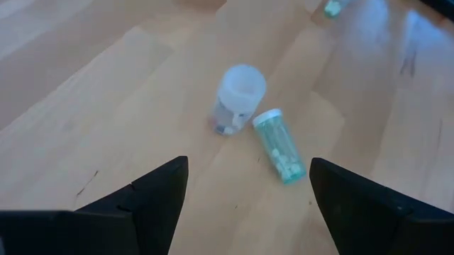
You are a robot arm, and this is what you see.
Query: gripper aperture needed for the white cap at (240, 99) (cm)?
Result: I'd estimate 3.1 centimetres.
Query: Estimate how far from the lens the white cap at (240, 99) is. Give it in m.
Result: Approximately 0.159 metres.
